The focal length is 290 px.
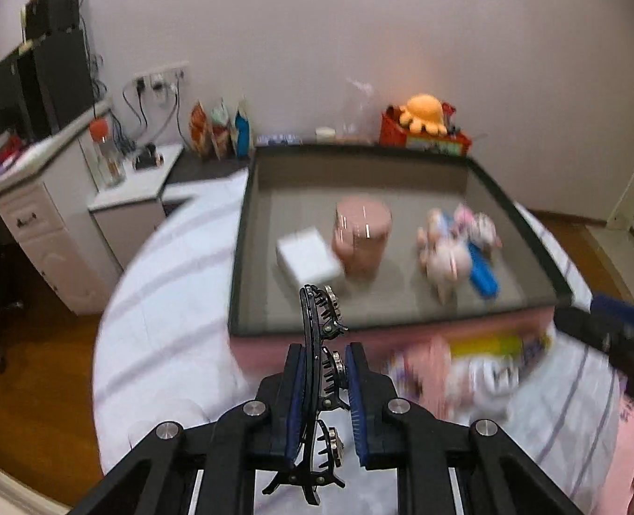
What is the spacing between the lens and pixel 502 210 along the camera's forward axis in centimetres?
28.2

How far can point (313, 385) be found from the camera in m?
0.10

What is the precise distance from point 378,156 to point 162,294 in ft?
0.93

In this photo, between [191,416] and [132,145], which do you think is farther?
[132,145]

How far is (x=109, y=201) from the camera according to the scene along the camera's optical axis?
0.80m

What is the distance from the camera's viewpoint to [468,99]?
1047 millimetres

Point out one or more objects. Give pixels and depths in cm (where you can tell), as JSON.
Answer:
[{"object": "striped white bedcover", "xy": [166, 298], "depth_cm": 22.5}, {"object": "blue case", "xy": [484, 274], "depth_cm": 24.5}, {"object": "pink round tin", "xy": [361, 235], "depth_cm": 21.5}, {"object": "white cube", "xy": [309, 258], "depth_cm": 23.2}, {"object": "pig figurine", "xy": [446, 260], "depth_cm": 21.1}, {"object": "pink box", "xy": [255, 251]}]

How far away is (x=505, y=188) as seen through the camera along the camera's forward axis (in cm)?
145.4

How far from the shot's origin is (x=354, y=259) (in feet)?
0.78

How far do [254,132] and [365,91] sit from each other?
1.567 feet

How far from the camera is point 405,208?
0.33 meters

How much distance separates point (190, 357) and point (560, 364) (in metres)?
0.33

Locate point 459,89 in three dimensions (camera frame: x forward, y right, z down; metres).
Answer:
(1.014, 0.625, -0.764)

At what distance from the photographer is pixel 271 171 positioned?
32.9cm

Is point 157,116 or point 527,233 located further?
point 157,116

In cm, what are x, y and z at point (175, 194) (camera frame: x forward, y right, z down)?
(87.2, -47.4, -21.8)

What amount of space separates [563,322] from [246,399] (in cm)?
20.1

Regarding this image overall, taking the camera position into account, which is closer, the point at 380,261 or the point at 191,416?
the point at 191,416
